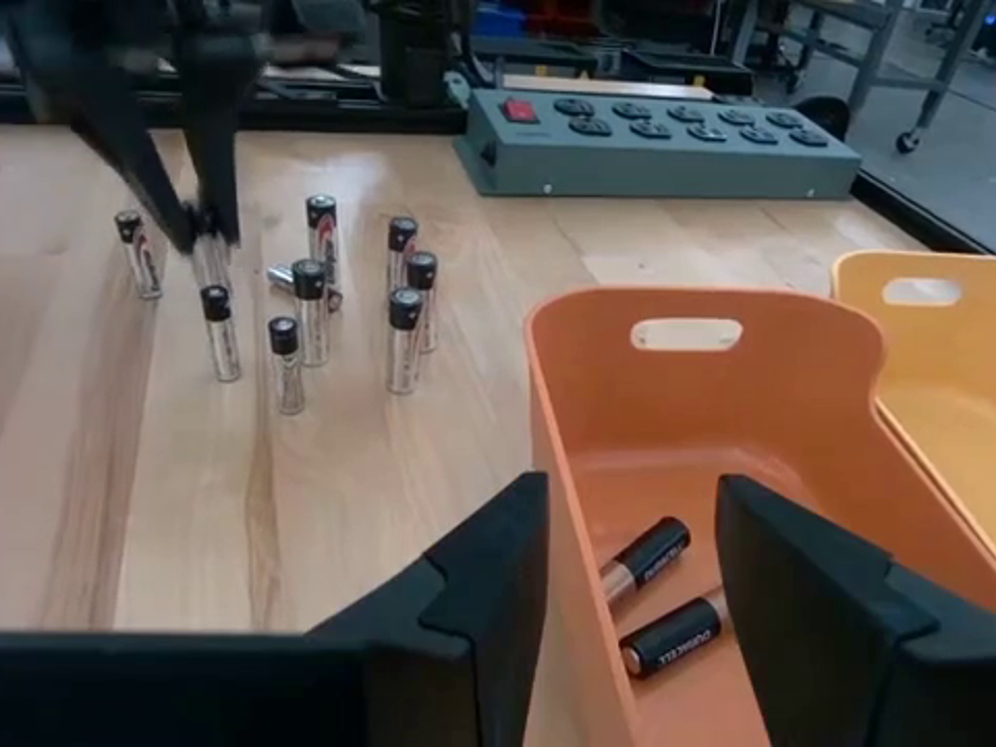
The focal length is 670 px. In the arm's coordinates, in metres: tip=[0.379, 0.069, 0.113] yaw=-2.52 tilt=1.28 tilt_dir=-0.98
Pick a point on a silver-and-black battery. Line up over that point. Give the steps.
Silver-and-black battery: pixel (133, 237)
Going straight down, the gripper lands at: (605, 639)
Gap right in the image ≈ -0.207 m
Gap up in the image ≈ 0.209 m
Image right, in the arm's axes = (cos(yaw), sin(yaw)) = (cos(-2.52), sin(-2.52)) = (-0.813, -0.582)
Image up, in the arm's axes = (-sin(yaw), cos(yaw)) = (0.582, -0.813)
Move = gap right × image right + gap up × image up = -0.207 × (-0.813, -0.582) + 0.209 × (0.582, -0.813) = (0.290, -0.049) m
Goal = tip + move = (0.379, 0.069) + (0.290, -0.049) = (0.669, 0.020) m
Length of the move = √(0.290² + (-0.049)²) = 0.294 m
Lined up to begin with (within 0.02 m)? 0.294 ≥ 0.02, so no
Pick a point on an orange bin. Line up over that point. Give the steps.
Orange bin: pixel (662, 413)
Going straight down, the gripper lands at: (605, 639)
Gap right in the image ≈ 0.037 m
Gap up in the image ≈ 0.139 m
Image right, in the arm's axes = (cos(yaw), sin(yaw)) = (cos(-2.52), sin(-2.52)) = (-0.813, -0.582)
Image up, in the arm's axes = (-sin(yaw), cos(yaw)) = (0.582, -0.813)
Move = gap right × image right + gap up × image up = 0.037 × (-0.813, -0.582) + 0.139 × (0.582, -0.813) = (0.051, -0.135) m
Goal = tip + move = (0.379, 0.069) + (0.051, -0.135) = (0.430, -0.066) m
Length of the move = √(0.051² + (-0.135)²) = 0.144 m
Lined up to begin with (within 0.02 m)? 0.144 ≥ 0.02, so no
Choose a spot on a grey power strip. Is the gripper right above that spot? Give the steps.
Grey power strip: pixel (552, 144)
Going straight down, the gripper lands at: (605, 639)
Gap right in the image ≈ -0.017 m
Gap up in the image ≈ 0.396 m
Image right, in the arm's axes = (cos(yaw), sin(yaw)) = (cos(-2.52), sin(-2.52)) = (-0.813, -0.582)
Image up, in the arm's axes = (-sin(yaw), cos(yaw)) = (0.582, -0.813)
Move = gap right × image right + gap up × image up = -0.017 × (-0.813, -0.582) + 0.396 × (0.582, -0.813) = (0.244, -0.312) m
Goal = tip + move = (0.379, 0.069) + (0.244, -0.312) = (0.623, -0.243) m
Length of the move = √(0.244² + (-0.312)²) = 0.396 m
Lined up (within 0.02 m)? 0.396 ≥ 0.02, so no
